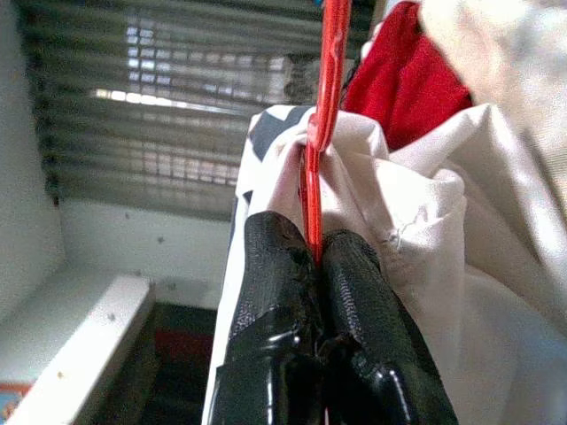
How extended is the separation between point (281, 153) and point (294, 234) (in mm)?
43

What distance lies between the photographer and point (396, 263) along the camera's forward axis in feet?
0.344

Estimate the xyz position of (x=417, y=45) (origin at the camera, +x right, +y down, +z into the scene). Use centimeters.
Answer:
(12.5, -15.5, 33.8)

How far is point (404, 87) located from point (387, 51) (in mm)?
55

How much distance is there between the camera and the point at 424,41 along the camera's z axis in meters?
0.336

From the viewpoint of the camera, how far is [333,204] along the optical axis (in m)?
0.107

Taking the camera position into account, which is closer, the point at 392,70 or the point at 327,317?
the point at 327,317

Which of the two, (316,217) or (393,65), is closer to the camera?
(316,217)

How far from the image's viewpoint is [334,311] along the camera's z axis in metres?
0.067

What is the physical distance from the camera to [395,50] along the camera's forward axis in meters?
0.336

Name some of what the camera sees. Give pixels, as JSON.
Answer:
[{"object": "red hanger", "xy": [329, 79]}]

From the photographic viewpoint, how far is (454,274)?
0.097 m

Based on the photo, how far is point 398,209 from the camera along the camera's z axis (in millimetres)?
106

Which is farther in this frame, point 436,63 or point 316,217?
point 436,63

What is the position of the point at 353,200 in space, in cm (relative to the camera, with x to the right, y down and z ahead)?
(2.0, -0.2, 10.8)

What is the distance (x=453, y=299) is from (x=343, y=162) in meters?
0.056

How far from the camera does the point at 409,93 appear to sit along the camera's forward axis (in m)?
0.299
